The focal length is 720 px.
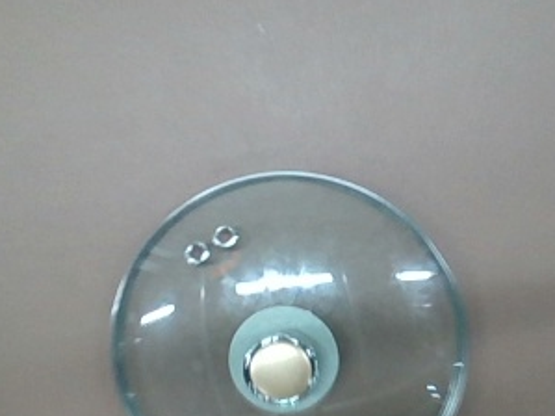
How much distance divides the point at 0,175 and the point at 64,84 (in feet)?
0.238

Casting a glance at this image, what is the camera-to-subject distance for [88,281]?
469 mm

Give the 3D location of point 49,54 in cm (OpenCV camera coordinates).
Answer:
(-14.3, -9.5, 46.6)

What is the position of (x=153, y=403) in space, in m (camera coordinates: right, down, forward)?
(-0.083, 0.131, 0.469)

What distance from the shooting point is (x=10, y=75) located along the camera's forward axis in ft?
1.539

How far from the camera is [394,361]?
17.96 inches

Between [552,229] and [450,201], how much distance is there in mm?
66

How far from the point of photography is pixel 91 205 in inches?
18.44

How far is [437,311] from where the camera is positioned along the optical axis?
17.85 inches

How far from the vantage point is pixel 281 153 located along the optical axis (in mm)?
456

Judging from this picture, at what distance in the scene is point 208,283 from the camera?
45.4 centimetres

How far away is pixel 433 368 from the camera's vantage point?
457 mm

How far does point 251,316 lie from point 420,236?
4.59 inches

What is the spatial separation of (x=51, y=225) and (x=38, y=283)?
0.128ft

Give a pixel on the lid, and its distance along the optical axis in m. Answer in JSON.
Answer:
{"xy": [290, 342], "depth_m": 0.441}
